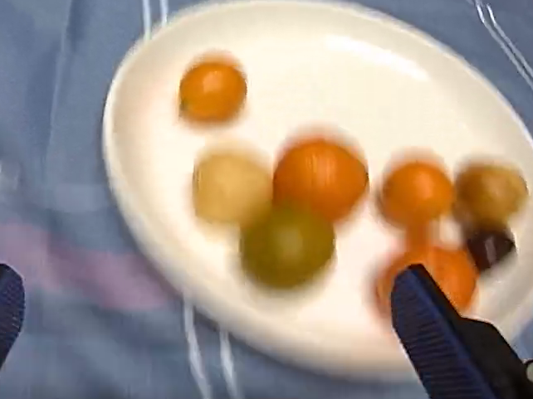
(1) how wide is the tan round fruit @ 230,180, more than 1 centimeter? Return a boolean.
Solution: True
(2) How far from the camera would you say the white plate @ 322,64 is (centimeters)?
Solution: About 32.9 centimeters
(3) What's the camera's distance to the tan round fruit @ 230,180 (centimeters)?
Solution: About 21.8 centimeters
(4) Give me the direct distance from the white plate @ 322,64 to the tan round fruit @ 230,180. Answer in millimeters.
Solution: About 145 millimeters
